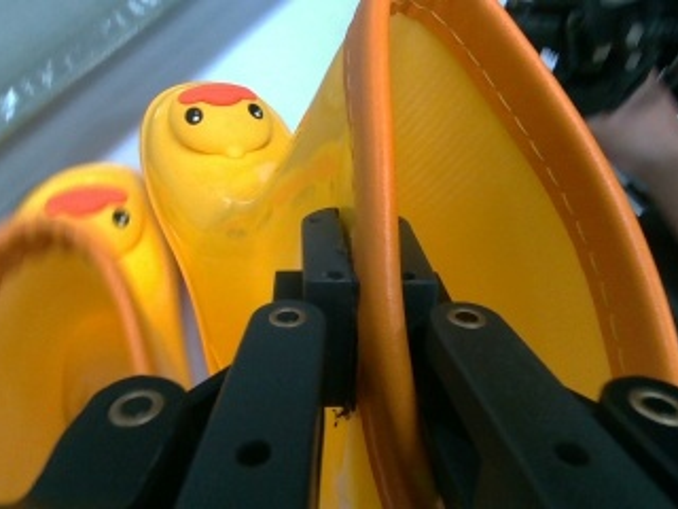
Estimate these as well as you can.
The distance from the camera to the spot at pixel (1, 85) minus the distance to the spot at pixel (166, 194) comes out to 3.4 cm.
The distance from the camera to the spot at pixel (670, 268) minus the distance to the spot at pixel (221, 208) comes out to 19.3 cm.
The camera sees the spot at pixel (626, 90) at a depth of 28.6 cm.
In this image, the depth of the spot at pixel (600, 45) is roughly 27.5 cm.
A string stretched from the spot at pixel (626, 90) to the spot at pixel (221, 208) would measure 25.4 cm.
